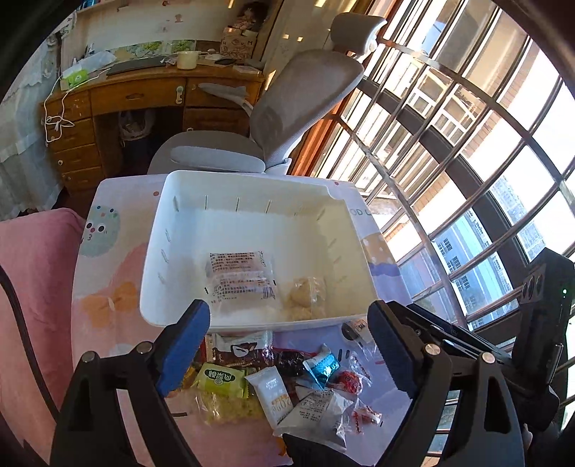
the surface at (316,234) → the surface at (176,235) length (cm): 26.7
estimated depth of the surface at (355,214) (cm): 52.9
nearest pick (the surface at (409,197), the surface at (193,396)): surface at (193,396)
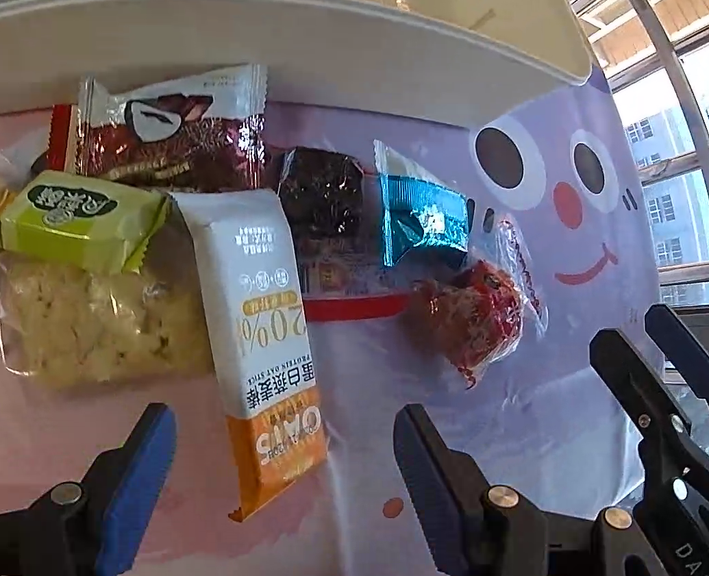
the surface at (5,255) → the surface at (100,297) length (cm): 4.4
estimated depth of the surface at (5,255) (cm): 11.8
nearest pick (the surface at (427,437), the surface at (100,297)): surface at (427,437)
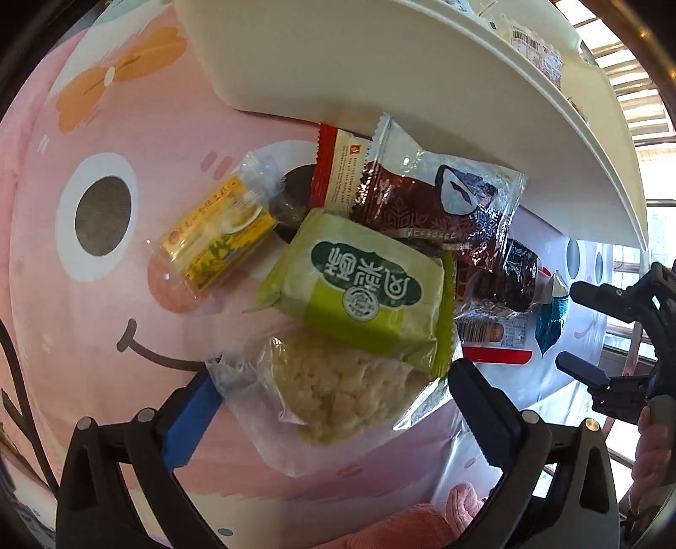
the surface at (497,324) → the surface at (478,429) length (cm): 9.2
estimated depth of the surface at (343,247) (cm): 7.6
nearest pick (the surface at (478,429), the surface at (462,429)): surface at (478,429)
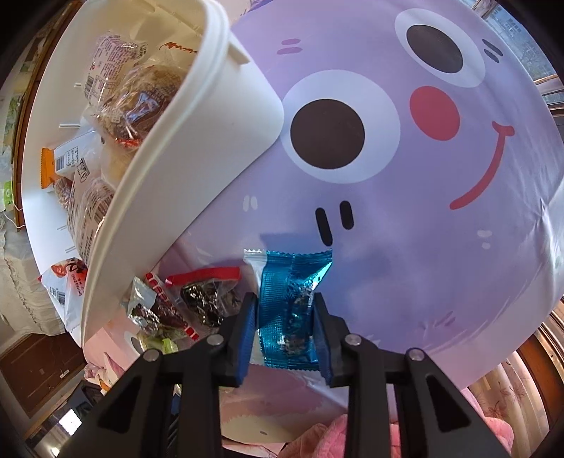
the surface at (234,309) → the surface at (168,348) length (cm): 8.3
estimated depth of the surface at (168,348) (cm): 15.1
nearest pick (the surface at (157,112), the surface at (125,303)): surface at (157,112)
